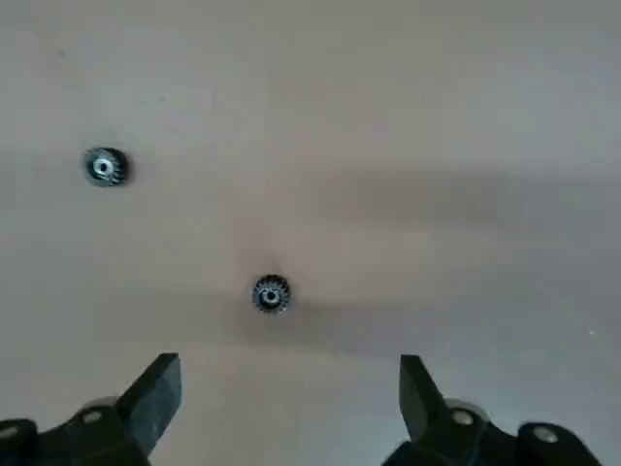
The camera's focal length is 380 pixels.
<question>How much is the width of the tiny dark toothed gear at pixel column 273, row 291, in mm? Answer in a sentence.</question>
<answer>The tiny dark toothed gear at pixel column 273, row 291 is roughly 22 millimeters across.</answer>
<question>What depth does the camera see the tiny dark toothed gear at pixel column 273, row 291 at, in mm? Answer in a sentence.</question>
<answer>In this image, the depth of the tiny dark toothed gear at pixel column 273, row 291 is roughly 216 millimeters.</answer>
